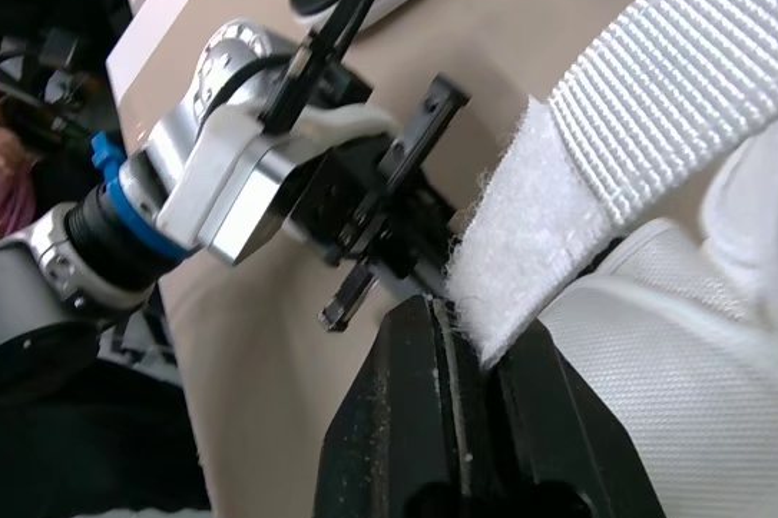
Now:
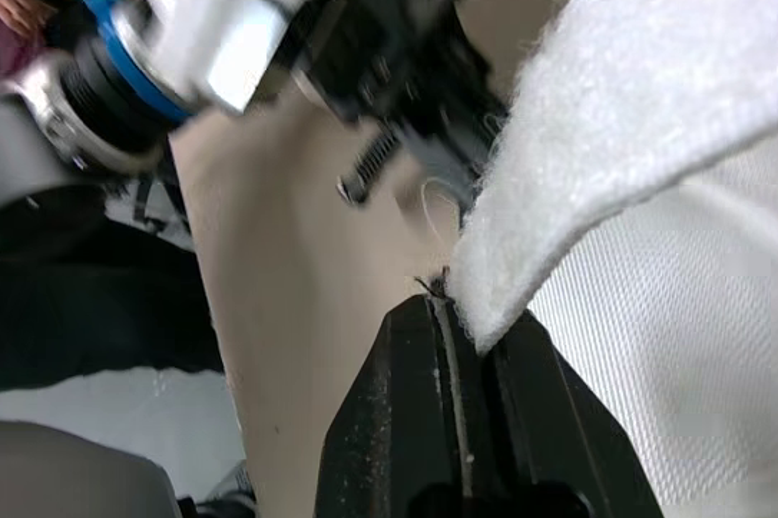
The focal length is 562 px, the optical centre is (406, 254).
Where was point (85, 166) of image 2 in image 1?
[82, 306]
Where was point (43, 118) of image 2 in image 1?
[46, 261]
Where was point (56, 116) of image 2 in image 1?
[59, 259]
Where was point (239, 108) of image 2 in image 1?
[234, 252]
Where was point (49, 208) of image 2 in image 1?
[43, 347]
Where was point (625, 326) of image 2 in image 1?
hidden
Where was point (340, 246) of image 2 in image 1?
[325, 372]
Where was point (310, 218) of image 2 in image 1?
[296, 345]
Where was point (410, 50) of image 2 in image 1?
[383, 200]
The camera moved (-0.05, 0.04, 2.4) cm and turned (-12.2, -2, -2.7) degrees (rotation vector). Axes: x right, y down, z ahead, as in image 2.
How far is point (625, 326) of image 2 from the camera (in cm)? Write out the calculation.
Match in image 1: hidden, so can't triangulate
Depth: about 18.2 cm
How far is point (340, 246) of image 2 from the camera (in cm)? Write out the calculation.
Match in image 1: (325, 372)
Lens distortion: small
Without the rotation = (325, 372) rotated by (12.2, 2, 2.7) degrees = (344, 247)
Shift in x = 344 - 340 = 4 px, too small to triangulate
Depth: about 29.0 cm
